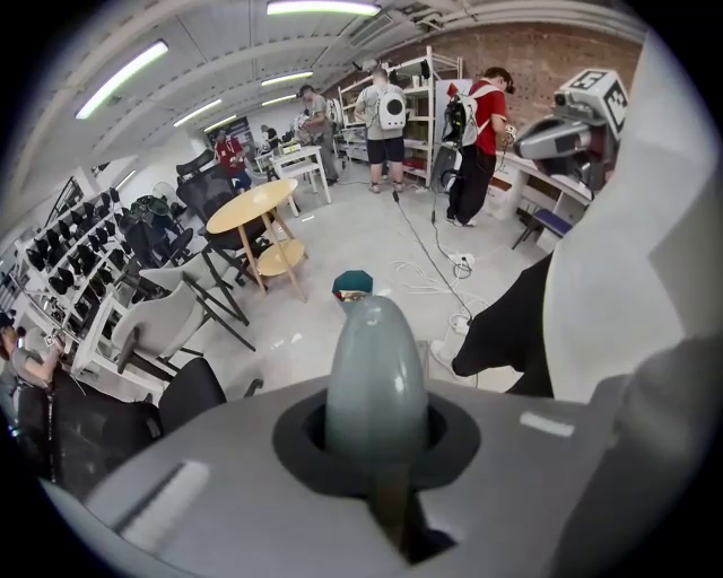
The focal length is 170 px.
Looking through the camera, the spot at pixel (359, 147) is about 3.2 m away.
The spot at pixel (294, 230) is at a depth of 1.9 m.
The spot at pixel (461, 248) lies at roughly 1.4 m from the camera.
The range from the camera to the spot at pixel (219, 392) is 0.5 m.
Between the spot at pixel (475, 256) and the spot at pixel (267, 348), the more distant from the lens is the spot at pixel (475, 256).
